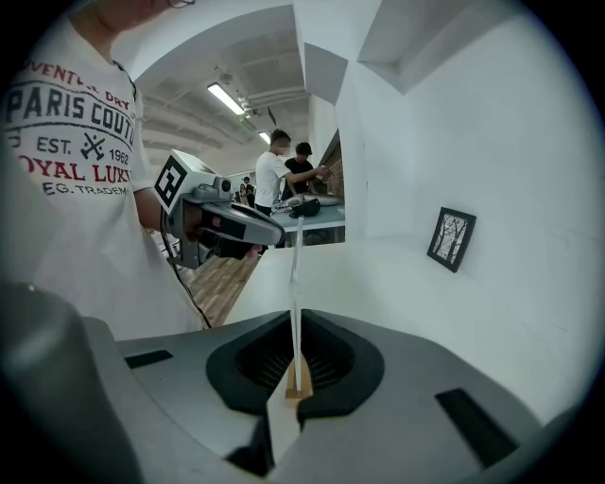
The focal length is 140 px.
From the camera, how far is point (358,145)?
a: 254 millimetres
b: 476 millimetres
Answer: b
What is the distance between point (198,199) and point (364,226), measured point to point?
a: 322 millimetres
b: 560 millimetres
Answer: b
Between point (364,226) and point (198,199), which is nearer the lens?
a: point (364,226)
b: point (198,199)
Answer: b
